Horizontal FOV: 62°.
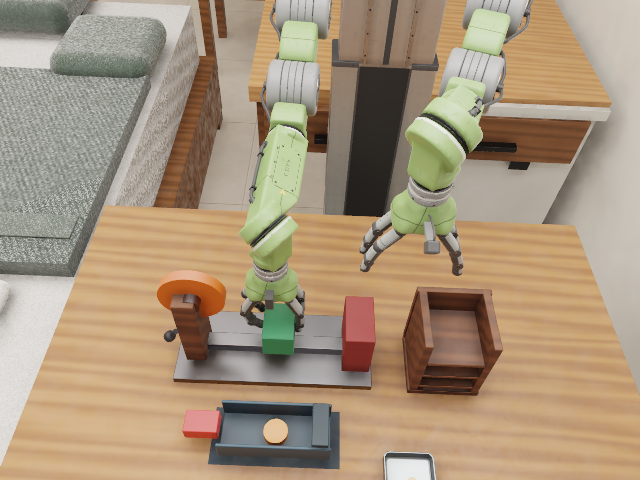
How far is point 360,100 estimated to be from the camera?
4.776ft

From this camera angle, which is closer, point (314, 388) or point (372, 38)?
point (314, 388)

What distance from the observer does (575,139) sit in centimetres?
179.6

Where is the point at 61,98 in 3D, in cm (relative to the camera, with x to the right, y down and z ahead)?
(-86.3, -47.2, 176.8)

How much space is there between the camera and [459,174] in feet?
6.465

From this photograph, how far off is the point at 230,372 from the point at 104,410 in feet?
0.797

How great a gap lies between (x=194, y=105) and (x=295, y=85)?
1.487 m

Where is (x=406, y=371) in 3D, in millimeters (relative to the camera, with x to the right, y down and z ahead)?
(173, 263, 1061)

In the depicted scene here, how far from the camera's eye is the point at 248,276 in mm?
925

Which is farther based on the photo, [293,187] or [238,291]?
[238,291]

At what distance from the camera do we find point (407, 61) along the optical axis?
1.363 meters

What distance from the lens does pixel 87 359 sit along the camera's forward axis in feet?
3.507

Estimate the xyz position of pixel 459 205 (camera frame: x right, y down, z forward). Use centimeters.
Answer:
(55.2, -13.6, 209.5)

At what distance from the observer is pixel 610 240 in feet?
5.967

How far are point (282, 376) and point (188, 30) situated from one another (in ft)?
5.873

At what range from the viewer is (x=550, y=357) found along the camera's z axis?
1.109m

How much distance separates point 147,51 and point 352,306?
4.478 ft

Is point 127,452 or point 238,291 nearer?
point 127,452

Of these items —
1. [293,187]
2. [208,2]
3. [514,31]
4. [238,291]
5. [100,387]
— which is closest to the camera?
[293,187]

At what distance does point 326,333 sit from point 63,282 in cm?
71.9

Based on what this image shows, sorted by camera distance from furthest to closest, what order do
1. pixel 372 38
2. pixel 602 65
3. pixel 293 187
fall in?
pixel 602 65 > pixel 372 38 > pixel 293 187

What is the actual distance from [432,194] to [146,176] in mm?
1343

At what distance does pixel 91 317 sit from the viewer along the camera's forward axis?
113.2 centimetres
